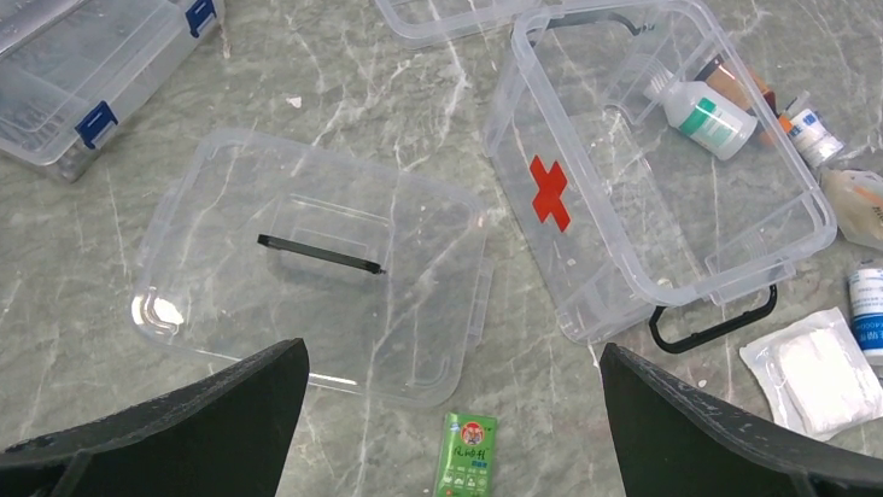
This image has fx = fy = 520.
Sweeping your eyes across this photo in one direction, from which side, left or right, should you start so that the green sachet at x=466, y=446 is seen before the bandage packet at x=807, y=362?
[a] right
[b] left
[b]
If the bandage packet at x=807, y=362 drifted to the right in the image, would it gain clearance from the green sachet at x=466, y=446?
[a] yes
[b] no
[a]
